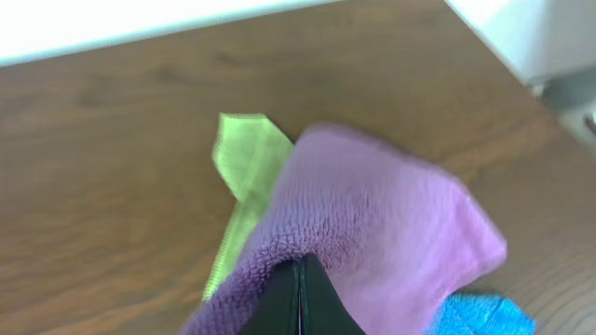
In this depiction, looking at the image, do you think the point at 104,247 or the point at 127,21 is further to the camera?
the point at 127,21

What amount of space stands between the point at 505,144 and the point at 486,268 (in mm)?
161

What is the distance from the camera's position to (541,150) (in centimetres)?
36.6

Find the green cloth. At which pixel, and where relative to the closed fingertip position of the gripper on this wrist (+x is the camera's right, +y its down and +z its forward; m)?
[244, 153], offset (-0.054, -0.049, 0.230)

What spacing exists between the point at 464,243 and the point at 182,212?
10.92 inches

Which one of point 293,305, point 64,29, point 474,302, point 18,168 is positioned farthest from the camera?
point 64,29

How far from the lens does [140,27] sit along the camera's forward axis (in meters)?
0.407

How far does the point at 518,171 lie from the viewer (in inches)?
13.75

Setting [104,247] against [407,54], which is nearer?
[104,247]

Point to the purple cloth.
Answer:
(382, 214)

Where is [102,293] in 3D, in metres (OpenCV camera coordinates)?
(-0.169, 0.112, 0.263)

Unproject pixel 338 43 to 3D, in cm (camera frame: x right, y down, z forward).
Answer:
(6.2, -17.5, 42.9)

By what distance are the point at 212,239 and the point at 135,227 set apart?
0.076 metres

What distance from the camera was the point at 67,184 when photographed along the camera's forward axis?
30.6 centimetres

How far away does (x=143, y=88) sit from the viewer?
0.368 m

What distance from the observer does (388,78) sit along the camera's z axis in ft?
1.325

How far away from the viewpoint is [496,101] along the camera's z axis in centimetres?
39.8

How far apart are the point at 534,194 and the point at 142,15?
0.529 m

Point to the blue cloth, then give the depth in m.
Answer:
[480,315], 0.265 m

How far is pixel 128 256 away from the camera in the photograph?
27.9 centimetres
